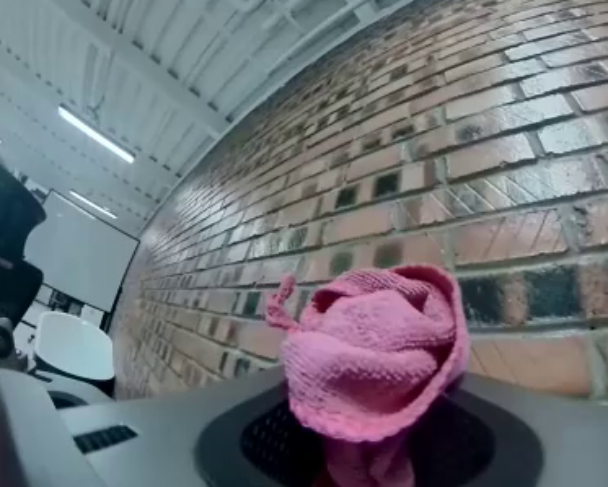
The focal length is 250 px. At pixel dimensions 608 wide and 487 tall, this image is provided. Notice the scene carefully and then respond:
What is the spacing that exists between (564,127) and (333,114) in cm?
53.9

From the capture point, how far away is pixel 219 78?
1.974m

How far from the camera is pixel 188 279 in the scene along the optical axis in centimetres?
84.0

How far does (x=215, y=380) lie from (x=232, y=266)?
10.20 inches

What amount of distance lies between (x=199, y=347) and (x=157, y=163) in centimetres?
362.9

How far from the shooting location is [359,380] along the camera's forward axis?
0.068 meters

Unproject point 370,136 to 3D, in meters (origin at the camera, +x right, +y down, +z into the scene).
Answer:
(0.120, -0.208, 0.434)

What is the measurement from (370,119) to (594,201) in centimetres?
42.6

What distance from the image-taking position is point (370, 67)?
2.032 ft

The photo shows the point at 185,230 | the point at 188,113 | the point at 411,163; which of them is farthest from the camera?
the point at 188,113

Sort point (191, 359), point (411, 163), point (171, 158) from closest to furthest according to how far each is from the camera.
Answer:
point (411, 163), point (191, 359), point (171, 158)

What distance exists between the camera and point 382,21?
0.838 metres

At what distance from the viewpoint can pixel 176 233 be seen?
1386 millimetres

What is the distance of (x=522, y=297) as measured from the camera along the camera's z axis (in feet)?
0.509

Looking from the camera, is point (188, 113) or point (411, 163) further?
point (188, 113)

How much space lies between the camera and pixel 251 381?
84 mm

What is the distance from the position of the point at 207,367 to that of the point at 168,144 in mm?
3227

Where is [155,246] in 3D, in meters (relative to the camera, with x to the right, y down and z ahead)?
(-1.165, 0.027, 1.893)

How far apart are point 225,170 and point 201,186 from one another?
384 millimetres

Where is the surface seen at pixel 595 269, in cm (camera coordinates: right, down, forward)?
(23.4, 2.4, 11.1)

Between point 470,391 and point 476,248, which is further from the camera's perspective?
point 476,248

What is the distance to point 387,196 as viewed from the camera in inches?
13.14

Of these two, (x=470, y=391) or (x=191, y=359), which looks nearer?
(x=470, y=391)
